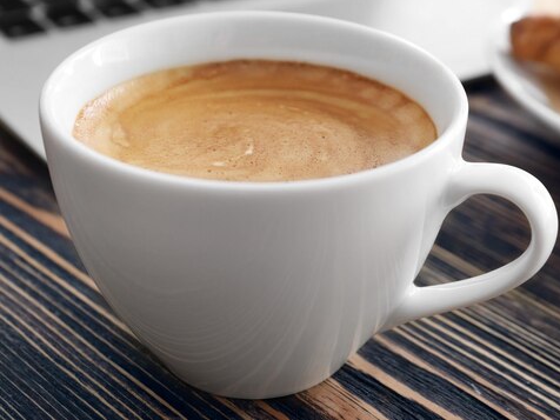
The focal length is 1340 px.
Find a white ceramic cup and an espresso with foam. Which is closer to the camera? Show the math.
White ceramic cup: pixel (273, 238), depth ~ 26.6 cm
Espresso with foam: pixel (253, 120), depth ~ 31.8 cm
Compare the depths: 26.6 < 31.8
Closer to the camera: white ceramic cup
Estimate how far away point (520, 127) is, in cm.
43.7
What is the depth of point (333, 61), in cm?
33.1
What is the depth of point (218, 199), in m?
0.260
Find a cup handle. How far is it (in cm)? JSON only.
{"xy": [508, 272], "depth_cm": 29.6}
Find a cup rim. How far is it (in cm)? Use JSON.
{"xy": [226, 184], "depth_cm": 26.1}
